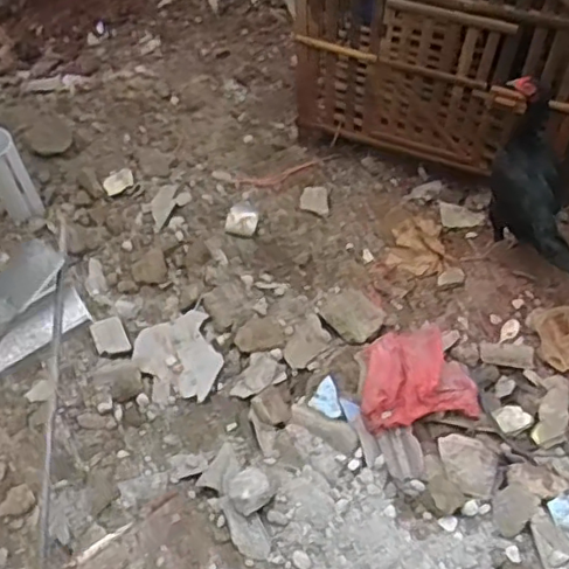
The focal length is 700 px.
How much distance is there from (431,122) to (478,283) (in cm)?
43.1

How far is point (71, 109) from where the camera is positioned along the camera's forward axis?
2143 millimetres

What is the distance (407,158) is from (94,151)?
0.887 m

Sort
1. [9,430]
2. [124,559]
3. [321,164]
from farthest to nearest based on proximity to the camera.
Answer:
[321,164] > [9,430] > [124,559]

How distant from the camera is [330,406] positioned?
1.579m

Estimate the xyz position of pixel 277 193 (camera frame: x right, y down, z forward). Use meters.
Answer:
(-0.020, -0.254, 1.974)

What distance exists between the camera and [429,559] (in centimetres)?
138.0

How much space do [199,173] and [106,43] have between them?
2.356 ft

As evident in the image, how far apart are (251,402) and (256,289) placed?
12.69 inches

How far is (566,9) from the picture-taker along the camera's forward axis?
4.807 ft

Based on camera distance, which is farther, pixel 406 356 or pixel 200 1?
pixel 200 1

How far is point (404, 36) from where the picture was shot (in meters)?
1.627

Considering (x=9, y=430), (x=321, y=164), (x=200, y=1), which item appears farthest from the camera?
(x=200, y=1)

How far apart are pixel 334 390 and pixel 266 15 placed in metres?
1.418

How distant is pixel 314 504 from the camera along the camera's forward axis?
1434 millimetres

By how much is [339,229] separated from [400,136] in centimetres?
29.0

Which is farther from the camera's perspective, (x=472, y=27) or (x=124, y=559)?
(x=472, y=27)

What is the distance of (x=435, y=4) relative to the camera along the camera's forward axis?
1.556 metres

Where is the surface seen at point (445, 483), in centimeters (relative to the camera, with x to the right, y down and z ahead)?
(33.8, 41.7, 147.0)

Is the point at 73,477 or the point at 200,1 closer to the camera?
the point at 73,477

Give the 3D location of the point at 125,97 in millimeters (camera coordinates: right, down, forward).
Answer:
(-489, -576, 2185)

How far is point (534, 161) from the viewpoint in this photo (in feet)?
5.035

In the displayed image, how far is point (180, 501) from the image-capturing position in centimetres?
146.0
